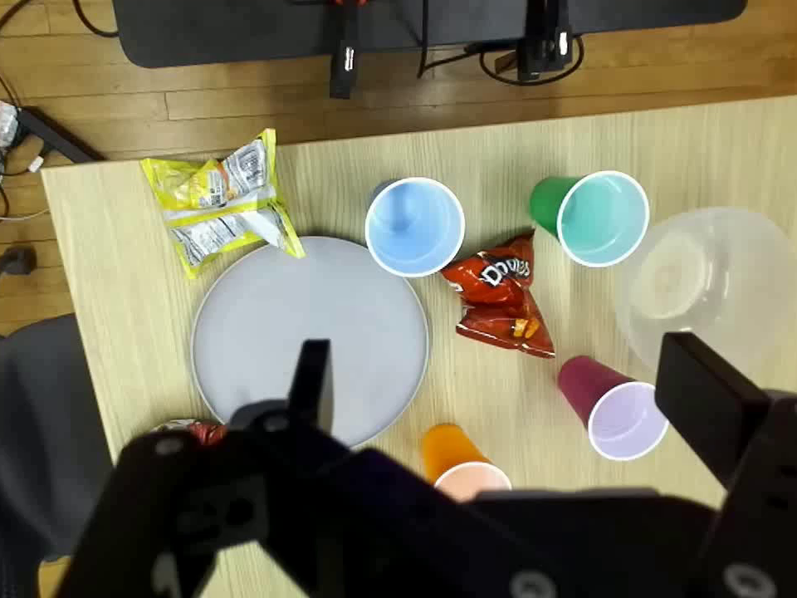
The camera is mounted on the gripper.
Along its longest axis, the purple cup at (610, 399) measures 5 inches.
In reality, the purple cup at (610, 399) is 3 inches wide.
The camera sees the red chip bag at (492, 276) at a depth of 26 inches.
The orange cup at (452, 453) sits 27 inches from the camera.
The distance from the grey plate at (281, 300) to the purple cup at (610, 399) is 15 inches.
